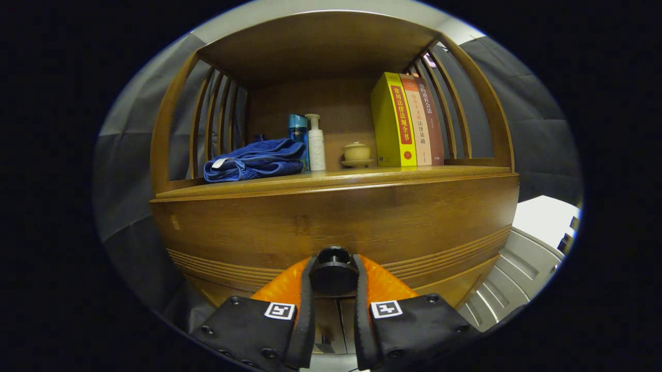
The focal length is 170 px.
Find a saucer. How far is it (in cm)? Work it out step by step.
Position in the image: (350, 163)
Edge pixels: (342, 164), (372, 162)
Size in pixels = √((372 − 342)² + (164 − 162)²) = 30 px
Real size ≈ 8.0 cm
Depth = focal length × real size / size in pixels = 170 × 8.0 / 30 = 45.3 cm
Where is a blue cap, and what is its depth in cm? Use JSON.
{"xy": [297, 120], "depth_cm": 41.2}
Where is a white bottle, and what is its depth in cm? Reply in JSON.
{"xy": [316, 136], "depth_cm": 45.1}
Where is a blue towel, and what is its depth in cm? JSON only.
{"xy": [270, 158], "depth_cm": 25.2}
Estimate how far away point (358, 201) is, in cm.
14.7
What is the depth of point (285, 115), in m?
0.483
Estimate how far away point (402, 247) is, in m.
0.155
